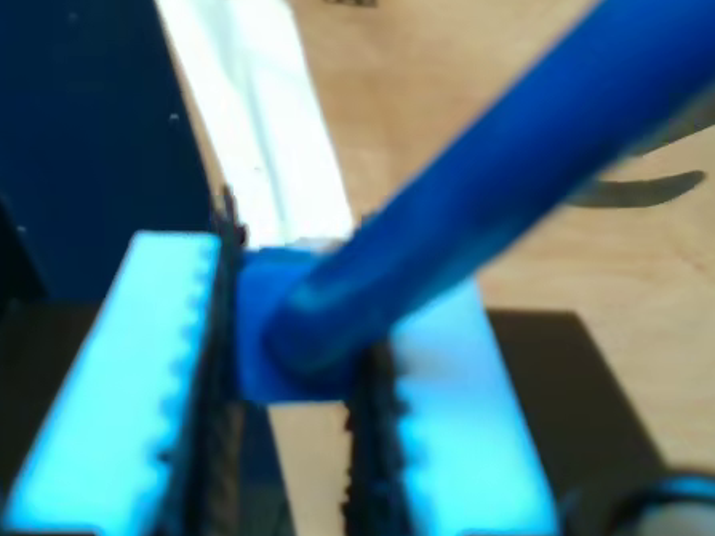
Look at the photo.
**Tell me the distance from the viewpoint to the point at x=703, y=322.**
34.4 cm

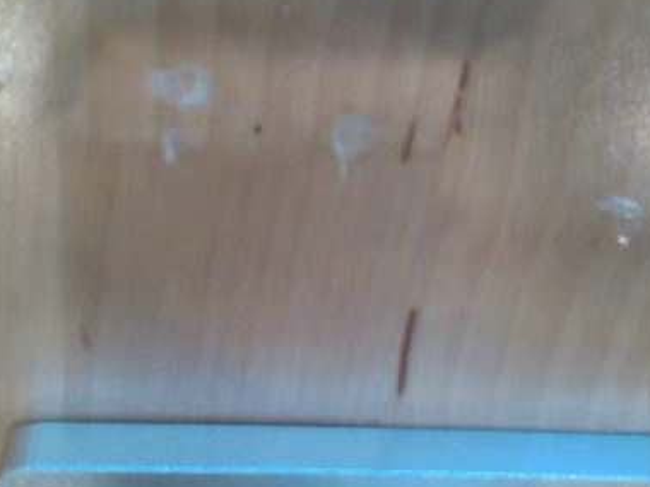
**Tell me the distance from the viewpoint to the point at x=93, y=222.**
11.3 cm

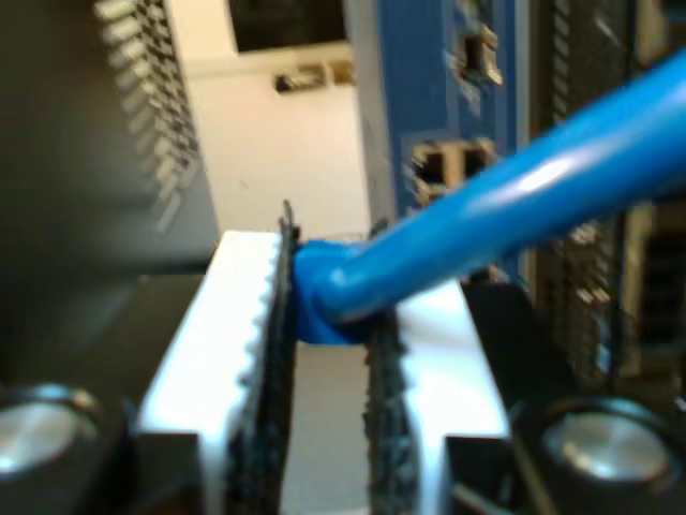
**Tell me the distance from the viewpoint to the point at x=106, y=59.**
38.6 cm

